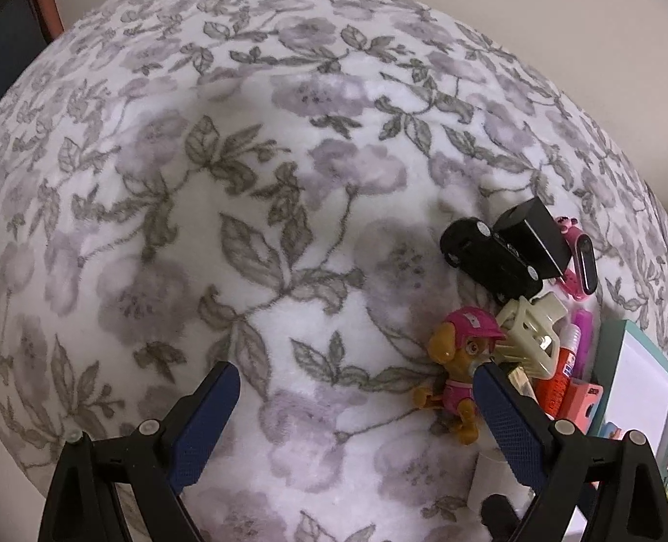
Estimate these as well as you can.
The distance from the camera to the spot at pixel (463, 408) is 5 in.
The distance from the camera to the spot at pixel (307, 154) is 7 in.
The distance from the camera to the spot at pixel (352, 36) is 9 in.
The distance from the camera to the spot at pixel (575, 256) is 6 in.
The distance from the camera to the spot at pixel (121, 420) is 5 in.
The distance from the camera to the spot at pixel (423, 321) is 7 in.
